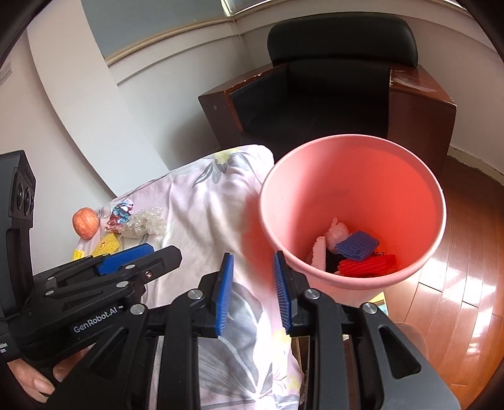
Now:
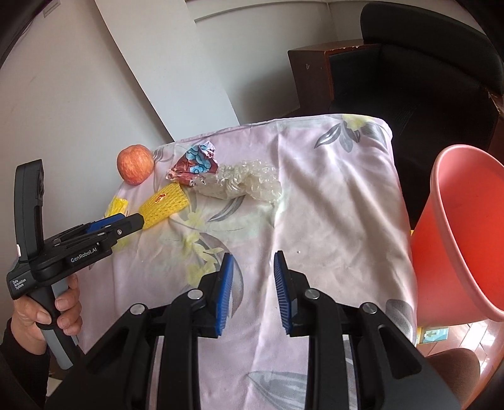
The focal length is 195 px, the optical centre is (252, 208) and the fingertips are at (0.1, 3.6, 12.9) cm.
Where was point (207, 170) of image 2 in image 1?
[127, 220]
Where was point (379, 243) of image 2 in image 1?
[219, 245]
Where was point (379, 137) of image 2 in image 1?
[240, 163]
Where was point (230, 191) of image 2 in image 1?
[137, 232]
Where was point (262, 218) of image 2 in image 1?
[157, 246]
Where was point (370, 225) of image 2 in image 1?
[215, 235]
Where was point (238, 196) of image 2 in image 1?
[145, 234]
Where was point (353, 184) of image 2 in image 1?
[209, 208]
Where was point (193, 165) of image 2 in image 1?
[119, 218]
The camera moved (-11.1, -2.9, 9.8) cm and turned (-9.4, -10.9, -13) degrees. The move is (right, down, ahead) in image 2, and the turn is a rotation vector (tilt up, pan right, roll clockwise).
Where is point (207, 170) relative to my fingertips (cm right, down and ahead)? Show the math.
Same point in image 1: (127, 220)
Lens distortion: too large to triangulate
Depth by eye ~ 26.6 cm
Right of the camera ~ -6.3 cm
Down from the camera ~ -5.4 cm
Offset = (right, down, depth) - fingertips = (-6.3, -5.4, 26.6) - (0.1, 3.6, 12.9) = (-6.4, -9.0, 13.7) cm
Between the fingers? no
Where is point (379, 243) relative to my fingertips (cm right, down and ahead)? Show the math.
Same point in image 1: (219, 245)
Lens distortion: too large to triangulate
Depth by eye ~ 14.2 cm
Right of the camera ~ 11.1 cm
Down from the camera ~ 3.0 cm
Offset = (right, down, depth) - fingertips = (11.1, 3.0, 14.2) - (0.1, 3.6, 12.9) = (11.0, -0.6, 1.3) cm
Between the fingers? no
